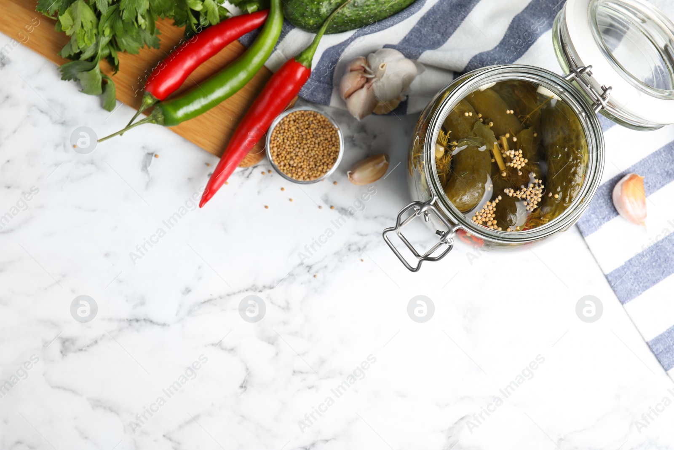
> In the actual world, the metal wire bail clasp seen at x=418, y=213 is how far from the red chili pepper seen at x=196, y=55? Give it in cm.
18.1 cm or so.
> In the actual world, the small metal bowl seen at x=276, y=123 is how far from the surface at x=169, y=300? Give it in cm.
14.4 cm or so.
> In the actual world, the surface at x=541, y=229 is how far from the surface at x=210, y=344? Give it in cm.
23.5 cm or so.
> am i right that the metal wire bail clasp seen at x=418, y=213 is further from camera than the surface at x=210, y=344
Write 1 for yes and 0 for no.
0
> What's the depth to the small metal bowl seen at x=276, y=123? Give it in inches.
Depth: 15.6 in.
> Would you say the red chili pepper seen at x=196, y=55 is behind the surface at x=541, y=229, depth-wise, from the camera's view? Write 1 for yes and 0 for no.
1
